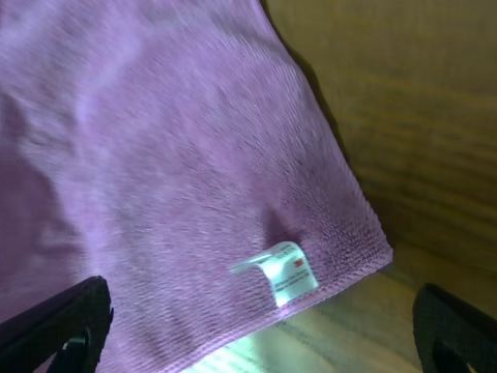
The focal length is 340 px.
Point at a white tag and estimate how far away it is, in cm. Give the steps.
Pixel: (282, 262)
Opposite edges: (262, 252), (288, 301)
Apparent size = sqrt((288 - 262)**2 + (301 - 252)**2) = 55 px
True size ~ 2.2 cm
Depth = focal length * true size / apparent size = 340 * 2.2 / 55 = 13.6 cm
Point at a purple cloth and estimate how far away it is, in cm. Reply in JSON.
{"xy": [142, 161], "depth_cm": 16.9}
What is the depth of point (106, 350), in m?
0.16
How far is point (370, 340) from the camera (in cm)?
12.7
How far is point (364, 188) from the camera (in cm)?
13.3
